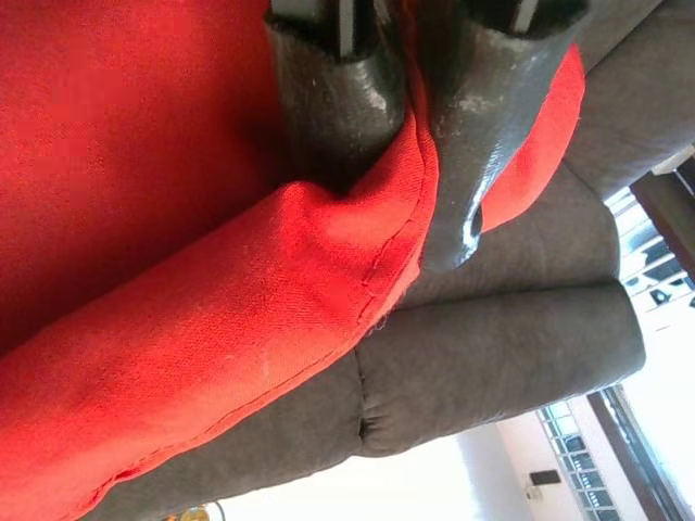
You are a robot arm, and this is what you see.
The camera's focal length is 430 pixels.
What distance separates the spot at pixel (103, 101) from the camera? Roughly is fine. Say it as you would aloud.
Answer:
Three inches
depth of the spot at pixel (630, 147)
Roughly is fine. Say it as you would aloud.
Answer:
Thirty-four inches
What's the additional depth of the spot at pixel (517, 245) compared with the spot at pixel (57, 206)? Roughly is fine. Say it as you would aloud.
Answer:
Thirty inches
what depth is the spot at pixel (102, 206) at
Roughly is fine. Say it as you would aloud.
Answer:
Three inches
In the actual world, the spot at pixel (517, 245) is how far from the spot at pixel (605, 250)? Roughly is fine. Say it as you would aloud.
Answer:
Ten inches
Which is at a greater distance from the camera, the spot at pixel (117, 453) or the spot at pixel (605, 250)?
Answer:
The spot at pixel (605, 250)
